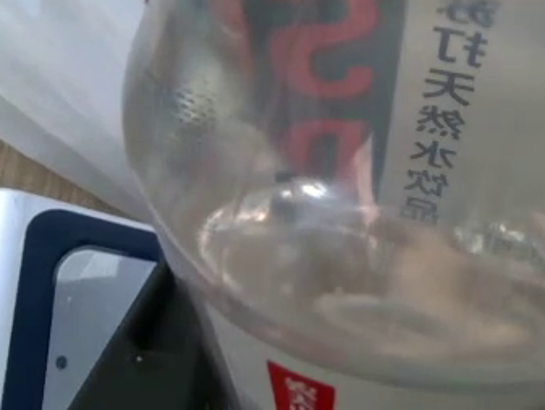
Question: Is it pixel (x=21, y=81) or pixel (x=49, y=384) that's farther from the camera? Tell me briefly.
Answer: Of pixel (x=21, y=81) and pixel (x=49, y=384), the one farther from the camera is pixel (x=21, y=81).

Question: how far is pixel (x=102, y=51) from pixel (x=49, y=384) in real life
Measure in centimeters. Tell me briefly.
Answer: The distance separating pixel (x=49, y=384) and pixel (x=102, y=51) is roughly 10.7 cm.

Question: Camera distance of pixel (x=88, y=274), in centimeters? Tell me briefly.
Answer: Pixel (x=88, y=274) is at a depth of 18.5 cm.

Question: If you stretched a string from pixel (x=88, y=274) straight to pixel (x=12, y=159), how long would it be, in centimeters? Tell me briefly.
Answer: The distance separating pixel (x=88, y=274) and pixel (x=12, y=159) is roughly 8.1 cm.

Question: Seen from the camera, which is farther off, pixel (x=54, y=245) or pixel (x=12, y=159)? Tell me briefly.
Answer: Between pixel (x=54, y=245) and pixel (x=12, y=159), the more distant from the lens is pixel (x=12, y=159).

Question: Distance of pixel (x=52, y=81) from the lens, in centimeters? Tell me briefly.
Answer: Relative to the camera, pixel (x=52, y=81) sits at a depth of 19.5 cm.

